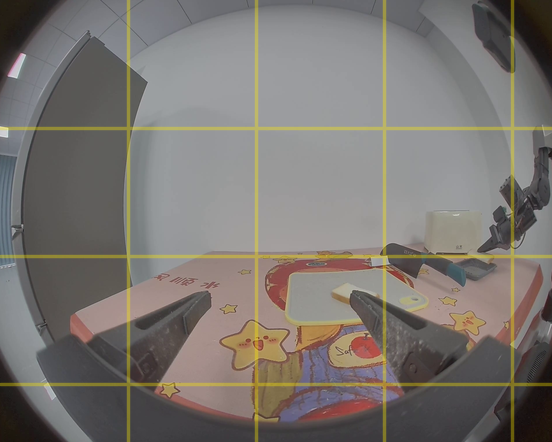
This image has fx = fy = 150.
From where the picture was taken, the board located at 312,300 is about 10 inches away.
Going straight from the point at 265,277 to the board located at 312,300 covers 6 inches.
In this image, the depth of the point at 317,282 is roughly 13 inches.
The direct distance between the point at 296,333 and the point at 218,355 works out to 4 inches.
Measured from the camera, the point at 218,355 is 5 inches away.
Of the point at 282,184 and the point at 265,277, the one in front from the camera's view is the point at 265,277.
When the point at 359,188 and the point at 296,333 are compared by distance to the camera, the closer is the point at 296,333.
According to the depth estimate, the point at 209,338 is 6 inches from the camera.
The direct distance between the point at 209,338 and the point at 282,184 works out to 23 inches.
